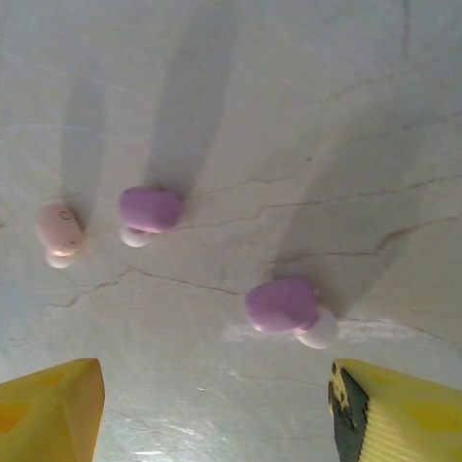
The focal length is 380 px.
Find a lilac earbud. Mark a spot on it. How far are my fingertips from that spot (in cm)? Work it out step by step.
Where the fingertips would meet: pixel (215, 378), depth: about 9.3 cm
Lilac earbud: pixel (282, 305), depth: about 10.8 cm
Ahead = object depth - fingertip depth = 10.8 - 9.3 = 1.5 cm
Right of the fingertips: about 1.9 cm
Down from the fingertips: about -1.5 cm
Distance = sqrt(ahead^2 + right^2 + down^2) = sqrt(1.5^2 + 1.9^2 + (-1.5)^2) = 2.8 cm
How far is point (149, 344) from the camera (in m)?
0.16
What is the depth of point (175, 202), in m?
0.12
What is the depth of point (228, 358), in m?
0.14
